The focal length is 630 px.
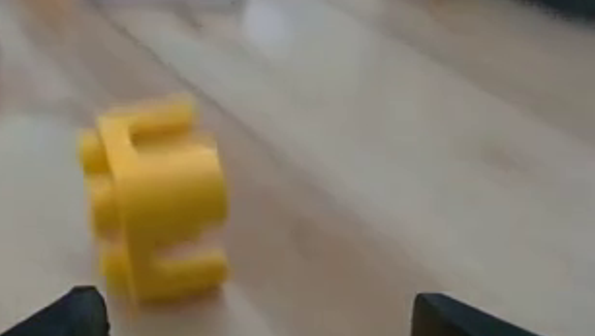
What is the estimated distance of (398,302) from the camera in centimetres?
13.0

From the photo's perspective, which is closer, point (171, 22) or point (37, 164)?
point (37, 164)

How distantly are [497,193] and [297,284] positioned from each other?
6.0 cm

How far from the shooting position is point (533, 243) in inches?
5.81

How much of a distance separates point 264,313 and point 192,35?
0.130 metres

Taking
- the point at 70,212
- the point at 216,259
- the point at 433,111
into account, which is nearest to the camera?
the point at 216,259

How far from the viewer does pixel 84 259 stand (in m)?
0.132

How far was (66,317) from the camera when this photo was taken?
0.286 ft

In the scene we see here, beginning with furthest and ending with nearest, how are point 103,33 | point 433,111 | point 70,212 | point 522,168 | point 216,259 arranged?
point 103,33, point 433,111, point 522,168, point 70,212, point 216,259

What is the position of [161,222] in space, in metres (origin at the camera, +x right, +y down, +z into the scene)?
(-0.024, 0.010, 0.110)

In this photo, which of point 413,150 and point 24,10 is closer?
point 413,150

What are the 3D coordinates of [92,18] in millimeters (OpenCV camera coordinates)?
(-77, -56, 233)

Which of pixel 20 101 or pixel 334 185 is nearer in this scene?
pixel 334 185

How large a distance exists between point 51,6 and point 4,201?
0.121 m

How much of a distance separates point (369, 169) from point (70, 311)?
0.095 metres

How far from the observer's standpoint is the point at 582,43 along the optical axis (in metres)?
0.234

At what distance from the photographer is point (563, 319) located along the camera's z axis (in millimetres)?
130

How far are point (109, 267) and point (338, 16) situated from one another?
0.155 metres

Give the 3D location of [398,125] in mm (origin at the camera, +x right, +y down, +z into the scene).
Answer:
(27, -12, 184)

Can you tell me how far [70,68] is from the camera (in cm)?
20.0

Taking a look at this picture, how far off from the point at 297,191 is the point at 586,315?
0.216 feet

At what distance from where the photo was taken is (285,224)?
0.146 m

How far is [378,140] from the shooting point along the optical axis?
0.177 meters
